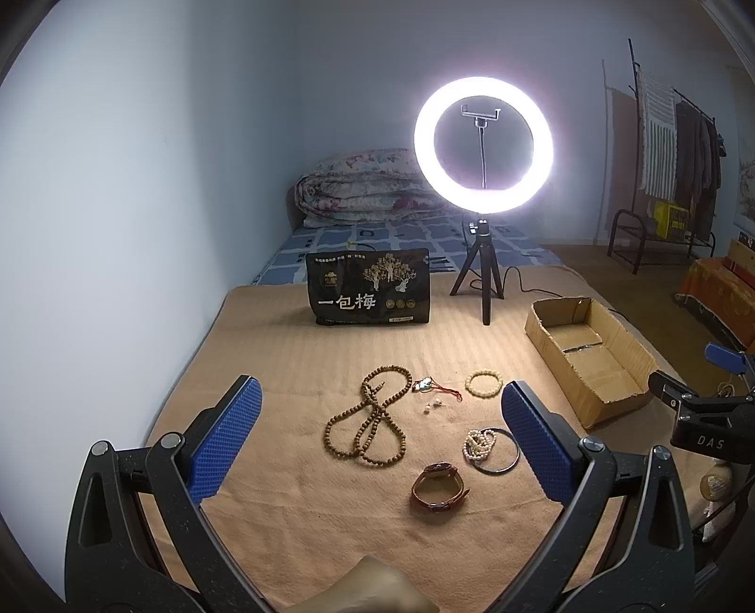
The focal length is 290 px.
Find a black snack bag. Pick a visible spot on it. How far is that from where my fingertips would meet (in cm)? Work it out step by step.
Where the fingertips would meet: at (378, 373), depth ≈ 13.1 cm
Black snack bag: at (352, 286), depth ≈ 56.1 cm
Forward = object depth - fingertip depth = 56.1 - 13.1 = 43.0 cm
Right of the fingertips ≈ -5.0 cm
Down from the fingertips ≈ -5.6 cm
Distance = √(forward² + right² + down²) = √(43.0² + (-5.0)² + (-5.6)²) = 43.7 cm
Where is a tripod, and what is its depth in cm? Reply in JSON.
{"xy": [483, 245], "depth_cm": 55.0}
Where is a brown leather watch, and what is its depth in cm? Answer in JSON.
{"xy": [441, 469], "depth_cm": 28.4}
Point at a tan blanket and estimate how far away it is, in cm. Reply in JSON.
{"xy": [297, 514], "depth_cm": 25.4}
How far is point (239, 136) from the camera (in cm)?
72.0
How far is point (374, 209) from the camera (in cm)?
127.1
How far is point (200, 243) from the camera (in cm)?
57.2
